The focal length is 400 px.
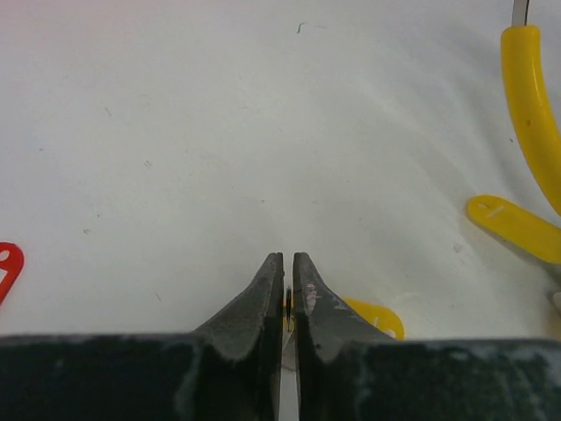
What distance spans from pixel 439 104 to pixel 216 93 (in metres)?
0.122

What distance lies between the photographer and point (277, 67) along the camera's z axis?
227 millimetres

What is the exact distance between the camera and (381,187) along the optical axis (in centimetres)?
19.0

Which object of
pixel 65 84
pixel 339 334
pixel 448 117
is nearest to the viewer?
pixel 339 334

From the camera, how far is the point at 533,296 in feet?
0.537

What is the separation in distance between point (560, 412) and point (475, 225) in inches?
6.52

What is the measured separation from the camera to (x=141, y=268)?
17.9 centimetres

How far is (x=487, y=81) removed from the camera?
0.216 m

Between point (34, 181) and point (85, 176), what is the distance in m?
0.025

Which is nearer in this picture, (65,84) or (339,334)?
(339,334)

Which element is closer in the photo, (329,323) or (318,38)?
(329,323)

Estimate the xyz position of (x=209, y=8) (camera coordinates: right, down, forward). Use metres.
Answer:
(-0.044, -0.127, 0.252)

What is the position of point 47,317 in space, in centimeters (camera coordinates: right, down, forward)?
(-9.8, 4.5, 17.1)

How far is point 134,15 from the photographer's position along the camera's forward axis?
9.89 inches

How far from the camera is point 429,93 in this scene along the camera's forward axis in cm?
21.4

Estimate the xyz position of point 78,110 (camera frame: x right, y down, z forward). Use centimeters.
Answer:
(-11.0, -5.4, 22.0)

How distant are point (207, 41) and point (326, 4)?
7.8cm

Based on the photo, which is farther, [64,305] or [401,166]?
[401,166]

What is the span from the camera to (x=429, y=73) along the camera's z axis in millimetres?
221

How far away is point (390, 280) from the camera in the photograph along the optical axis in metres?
0.170

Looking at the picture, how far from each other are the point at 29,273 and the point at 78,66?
124 millimetres

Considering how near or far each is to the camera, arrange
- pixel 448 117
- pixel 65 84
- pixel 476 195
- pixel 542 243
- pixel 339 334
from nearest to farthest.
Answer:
1. pixel 339 334
2. pixel 542 243
3. pixel 476 195
4. pixel 448 117
5. pixel 65 84

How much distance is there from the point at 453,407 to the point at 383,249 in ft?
0.494
